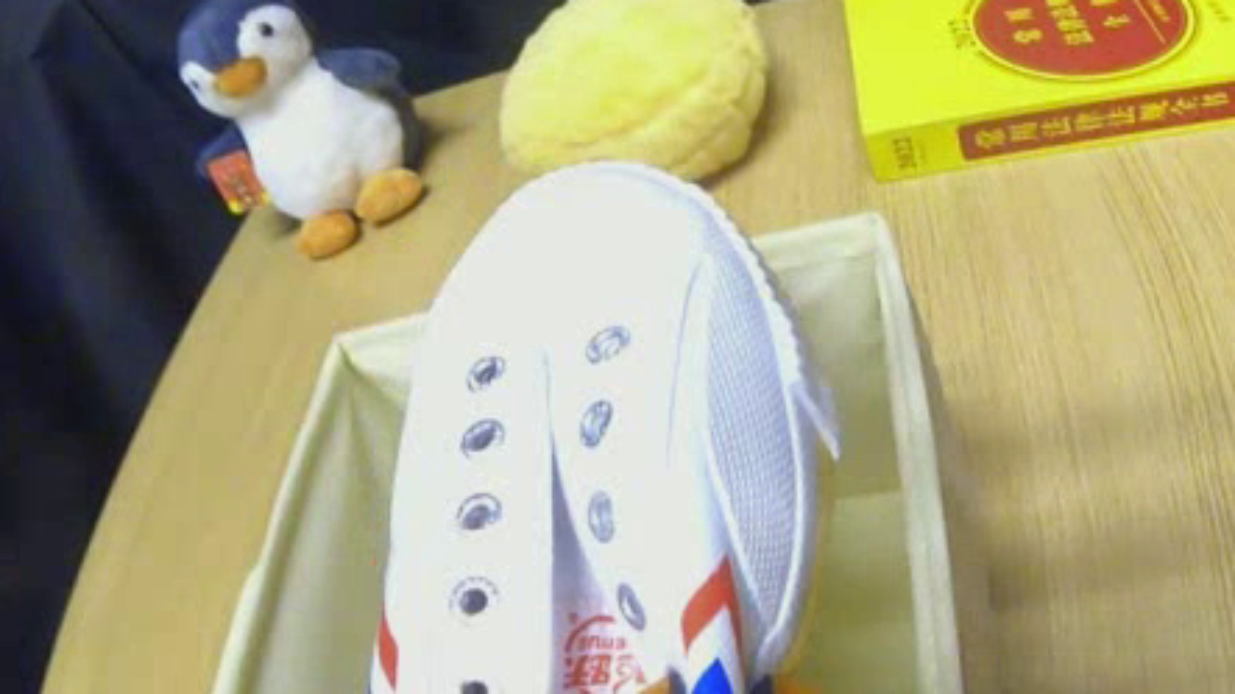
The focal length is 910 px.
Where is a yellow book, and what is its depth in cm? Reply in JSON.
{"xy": [1074, 51], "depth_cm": 46.5}
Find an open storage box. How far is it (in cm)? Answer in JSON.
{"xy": [929, 500], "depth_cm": 18.3}
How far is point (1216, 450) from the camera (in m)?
0.322
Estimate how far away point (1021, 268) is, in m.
0.422
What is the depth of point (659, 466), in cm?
14.7
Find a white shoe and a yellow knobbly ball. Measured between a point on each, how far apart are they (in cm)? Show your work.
White shoe: at (575, 472), depth ≈ 15.7 cm
Yellow knobbly ball: at (637, 71), depth ≈ 47.6 cm
Gap across the image ≈ 18.3 cm
Depth gap = 47.6 - 15.7 = 31.9 cm
Straight-line distance = sqrt(gap across the image^2 + depth gap^2) = sqrt(18.3^2 + 31.9^2) = 36.8 cm
